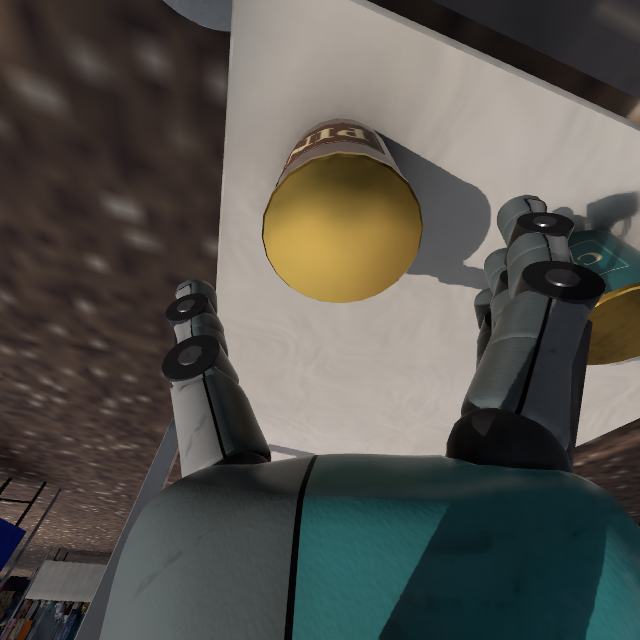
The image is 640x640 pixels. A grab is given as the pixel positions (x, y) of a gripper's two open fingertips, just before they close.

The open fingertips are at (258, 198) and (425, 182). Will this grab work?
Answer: Yes

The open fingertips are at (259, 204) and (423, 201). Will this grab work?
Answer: Yes

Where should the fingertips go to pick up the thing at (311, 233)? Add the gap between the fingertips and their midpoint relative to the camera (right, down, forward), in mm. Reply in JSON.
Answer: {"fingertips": [[262, 220], [421, 205]], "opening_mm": 90, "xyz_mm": [11, -60, 161]}

